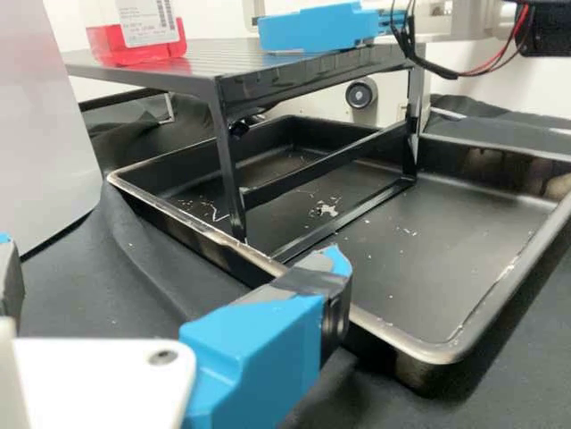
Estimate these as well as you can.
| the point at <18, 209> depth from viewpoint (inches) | 14.6 |
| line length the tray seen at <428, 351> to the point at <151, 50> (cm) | 34.0 |
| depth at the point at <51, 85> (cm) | 38.7 |
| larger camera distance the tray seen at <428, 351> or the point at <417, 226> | point at <417, 226> |
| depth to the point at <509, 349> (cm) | 24.6 |
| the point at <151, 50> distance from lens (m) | 0.371 |
